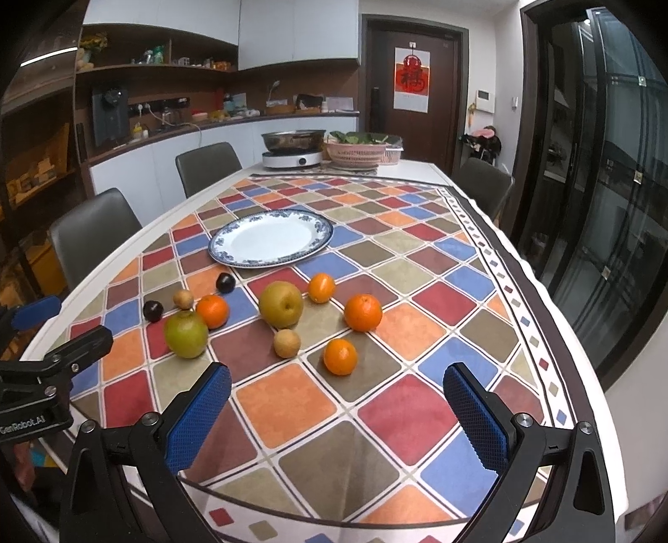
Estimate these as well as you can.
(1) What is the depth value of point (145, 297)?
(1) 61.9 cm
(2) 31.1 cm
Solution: (2) 31.1 cm
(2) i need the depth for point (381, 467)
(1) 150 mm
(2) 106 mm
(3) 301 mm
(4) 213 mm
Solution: (1) 150 mm
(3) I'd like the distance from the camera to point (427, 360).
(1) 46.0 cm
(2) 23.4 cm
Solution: (2) 23.4 cm
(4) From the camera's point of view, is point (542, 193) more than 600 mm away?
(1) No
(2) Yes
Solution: (2) Yes
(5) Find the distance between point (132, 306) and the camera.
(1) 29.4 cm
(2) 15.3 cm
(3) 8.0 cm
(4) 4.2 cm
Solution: (1) 29.4 cm
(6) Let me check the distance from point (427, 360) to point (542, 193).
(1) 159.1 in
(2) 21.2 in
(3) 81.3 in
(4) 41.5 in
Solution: (3) 81.3 in
